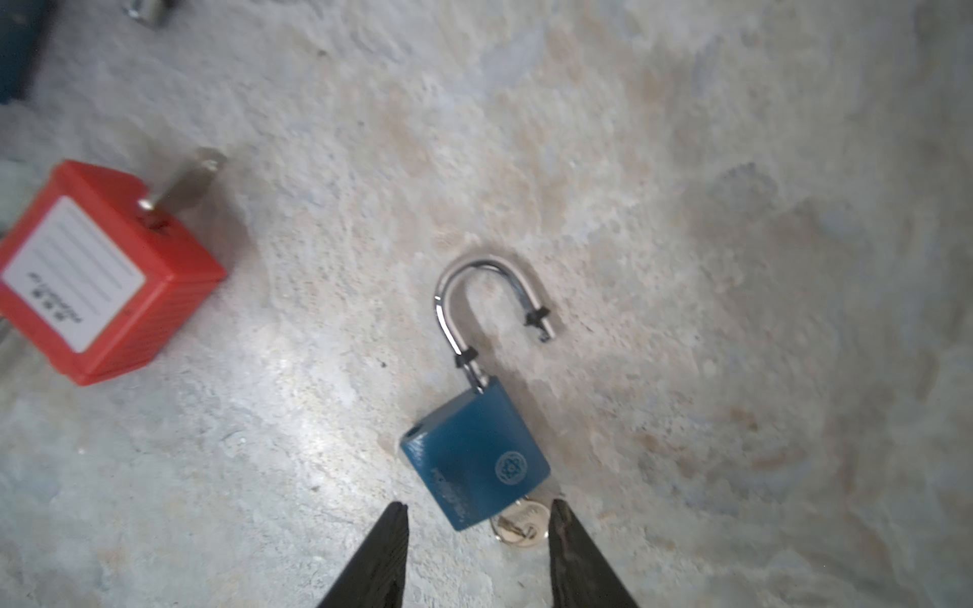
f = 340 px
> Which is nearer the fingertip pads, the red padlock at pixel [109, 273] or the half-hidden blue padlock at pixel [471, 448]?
the half-hidden blue padlock
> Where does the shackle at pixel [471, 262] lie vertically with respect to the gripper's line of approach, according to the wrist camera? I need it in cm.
up: 5.5 cm
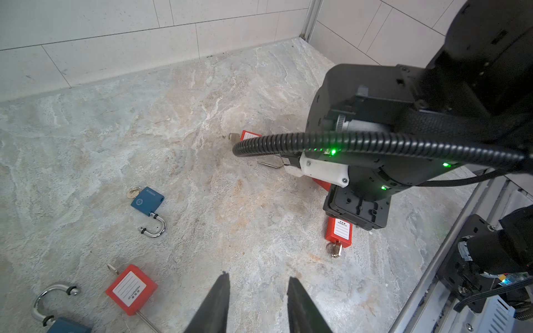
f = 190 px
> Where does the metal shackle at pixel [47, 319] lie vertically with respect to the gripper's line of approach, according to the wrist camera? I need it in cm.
down: 15.6 cm
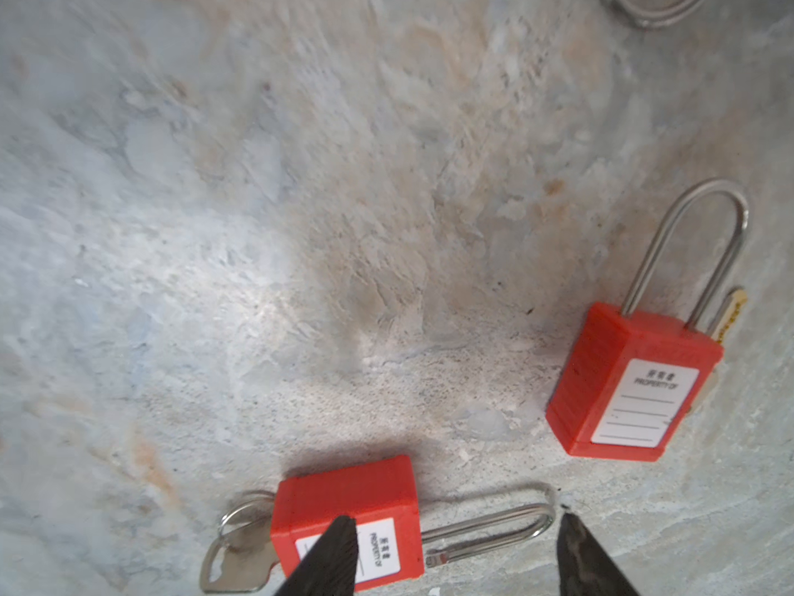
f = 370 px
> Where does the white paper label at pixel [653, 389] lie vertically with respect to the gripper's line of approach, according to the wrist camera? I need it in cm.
up: 1.7 cm
